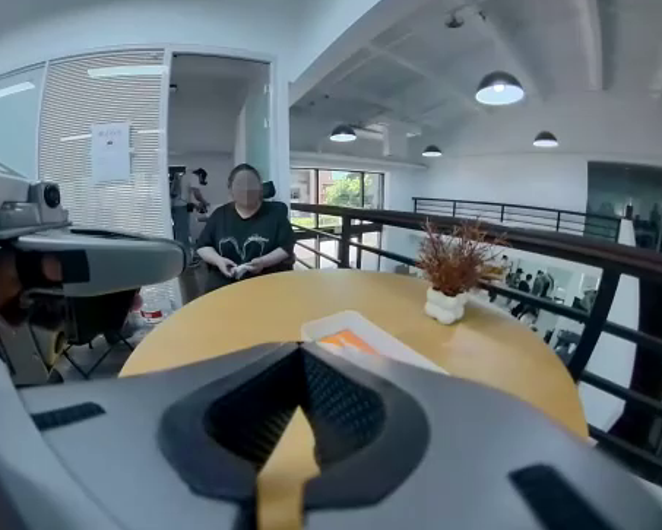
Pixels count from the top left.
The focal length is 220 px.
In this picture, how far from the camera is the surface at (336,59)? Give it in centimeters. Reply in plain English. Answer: I'd say 107.2 cm.
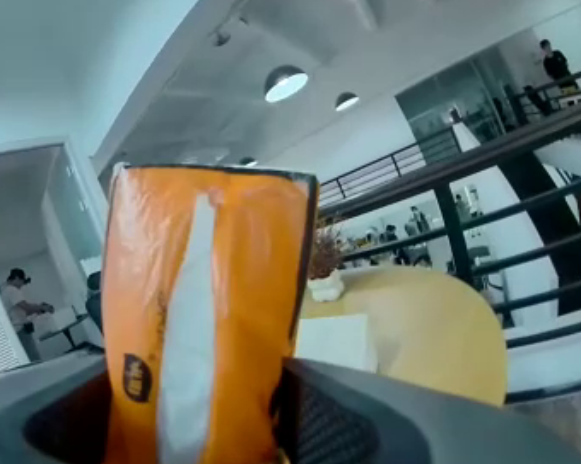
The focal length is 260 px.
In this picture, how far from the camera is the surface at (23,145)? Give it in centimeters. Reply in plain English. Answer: I'd say 108.3 cm.
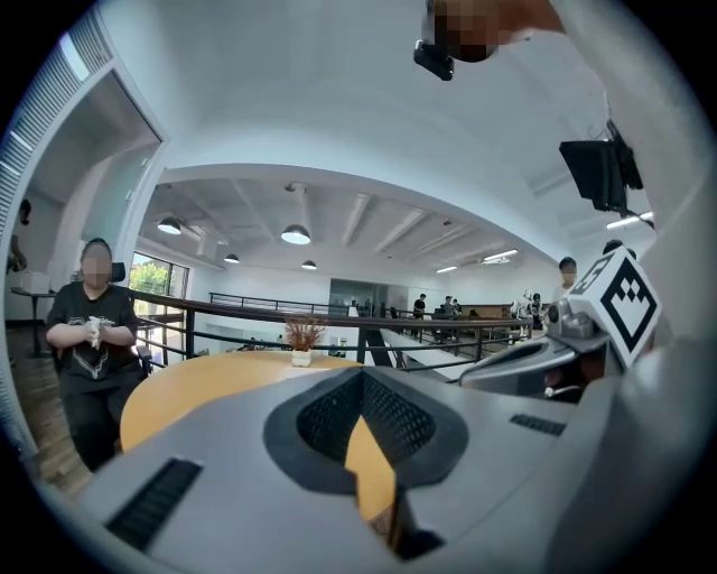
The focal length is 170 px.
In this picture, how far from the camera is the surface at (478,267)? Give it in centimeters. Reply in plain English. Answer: I'd say 515.8 cm.
